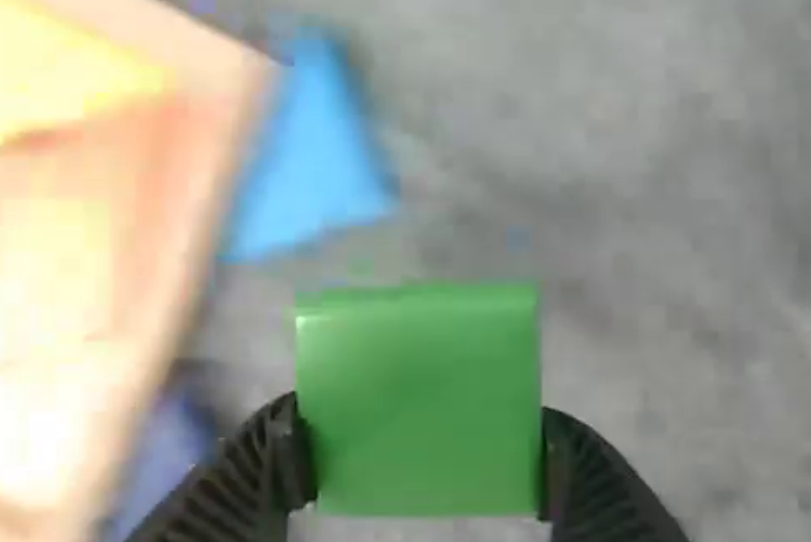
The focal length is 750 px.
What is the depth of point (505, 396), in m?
0.12
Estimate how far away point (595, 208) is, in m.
0.15
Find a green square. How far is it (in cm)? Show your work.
Location: (417, 375)
Edges: (300, 401), (540, 401)
Size in the image = 540 - 300 = 240 px
True size ≈ 3.7 cm
Distance = focal length · true size / size in the image = 750 · 3.7 / 240 = 11.6 cm
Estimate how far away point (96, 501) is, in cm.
15.7
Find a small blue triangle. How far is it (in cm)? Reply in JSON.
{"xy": [315, 179], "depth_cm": 13.9}
